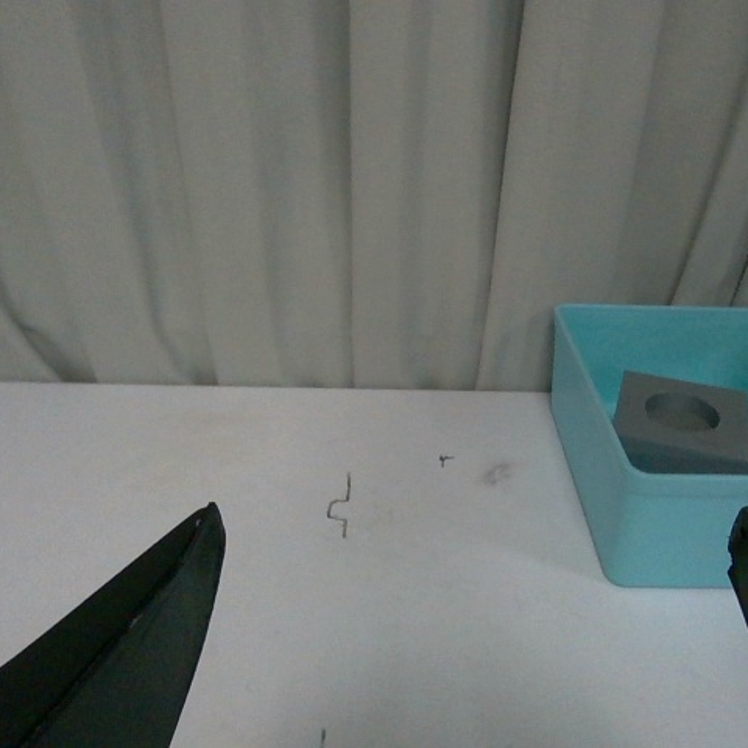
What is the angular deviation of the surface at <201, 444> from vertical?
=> Approximately 90°
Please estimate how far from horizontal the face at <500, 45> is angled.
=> Approximately 87°
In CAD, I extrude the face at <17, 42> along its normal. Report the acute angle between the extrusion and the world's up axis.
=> Approximately 89°
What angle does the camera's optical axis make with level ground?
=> Approximately 31°
